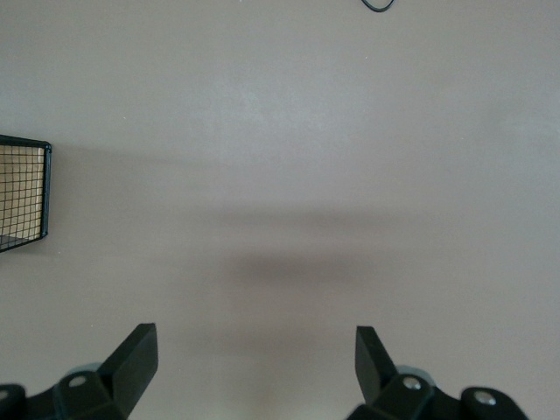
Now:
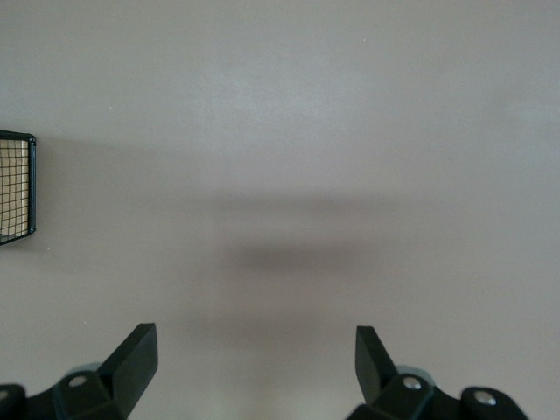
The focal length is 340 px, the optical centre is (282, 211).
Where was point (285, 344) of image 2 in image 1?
[287, 350]
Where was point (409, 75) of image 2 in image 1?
[409, 91]
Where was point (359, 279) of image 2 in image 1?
[360, 287]
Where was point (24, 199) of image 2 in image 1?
[38, 203]
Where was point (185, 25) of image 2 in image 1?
[197, 42]
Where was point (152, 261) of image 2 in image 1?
[159, 266]
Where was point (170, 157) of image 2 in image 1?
[179, 166]
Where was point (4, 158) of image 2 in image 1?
[22, 164]
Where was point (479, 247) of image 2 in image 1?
[478, 257]
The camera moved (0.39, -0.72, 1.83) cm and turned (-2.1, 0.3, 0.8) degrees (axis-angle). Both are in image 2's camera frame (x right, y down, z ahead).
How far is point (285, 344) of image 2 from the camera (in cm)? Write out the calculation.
In image 1: (287, 350)
Lens distortion: small
Without the rotation = (287, 350) rotated by (2.1, -0.3, -0.8) degrees = (287, 336)
Shift in y = 336 - 344 = -8 px, too small to triangulate
Depth by eye: about 58.5 cm
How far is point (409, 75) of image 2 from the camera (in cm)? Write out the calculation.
In image 1: (409, 91)
Lens distortion: small
Without the rotation = (409, 91) rotated by (2.1, -0.3, -0.8) degrees = (407, 75)
Shift in x = 407 - 409 = -2 px, too small to triangulate
Depth by eye: about 50.2 cm
